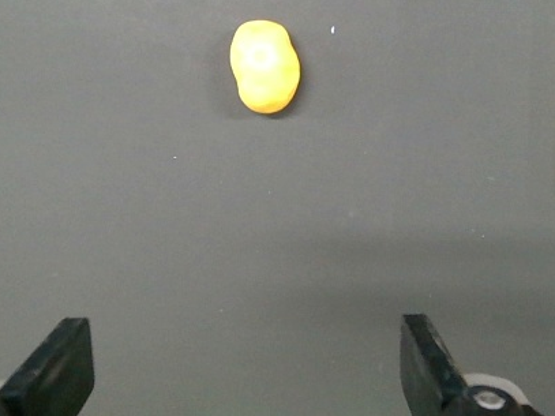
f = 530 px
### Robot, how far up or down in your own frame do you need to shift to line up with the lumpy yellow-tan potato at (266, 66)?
up 4.4 in

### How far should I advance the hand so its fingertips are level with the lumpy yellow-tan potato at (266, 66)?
14.2 in

